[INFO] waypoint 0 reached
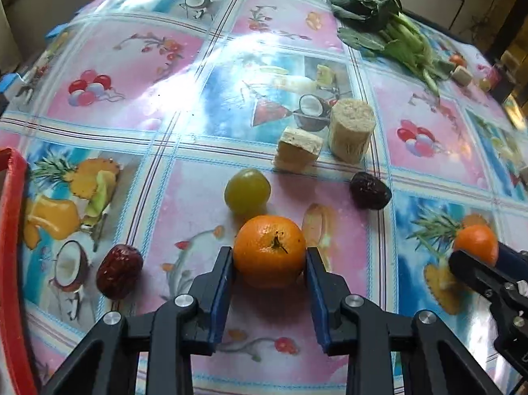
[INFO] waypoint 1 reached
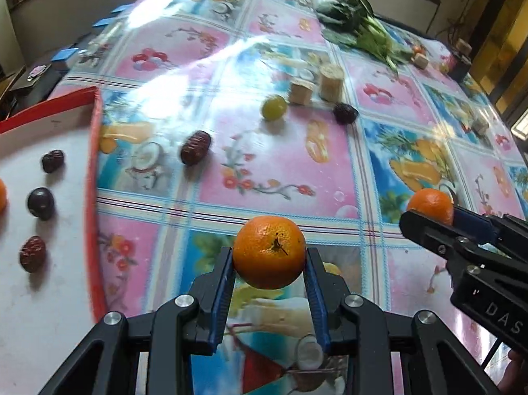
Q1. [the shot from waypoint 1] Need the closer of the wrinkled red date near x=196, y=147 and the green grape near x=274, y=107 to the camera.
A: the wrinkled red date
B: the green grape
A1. A

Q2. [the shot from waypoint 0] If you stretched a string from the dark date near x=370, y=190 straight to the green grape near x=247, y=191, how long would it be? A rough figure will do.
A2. 3 inches

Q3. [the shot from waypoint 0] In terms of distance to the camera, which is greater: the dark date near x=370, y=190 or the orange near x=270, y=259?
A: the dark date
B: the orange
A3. A

